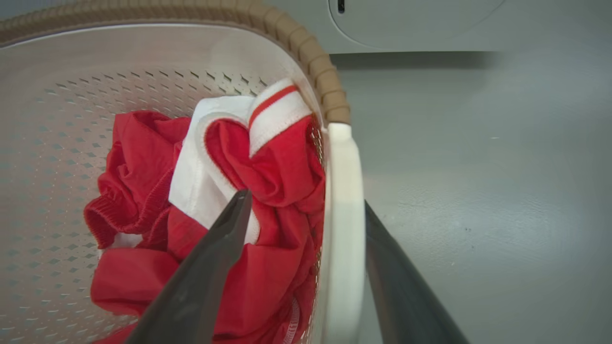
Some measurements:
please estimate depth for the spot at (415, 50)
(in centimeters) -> 20.4 cm.
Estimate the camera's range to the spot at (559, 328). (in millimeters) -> 165 mm.
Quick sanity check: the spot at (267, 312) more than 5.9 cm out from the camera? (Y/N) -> Y.
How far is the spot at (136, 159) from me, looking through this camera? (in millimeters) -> 178 mm.
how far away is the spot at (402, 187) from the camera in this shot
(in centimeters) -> 20.7 cm.
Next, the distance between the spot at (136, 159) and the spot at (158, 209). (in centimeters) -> 4.2 cm.
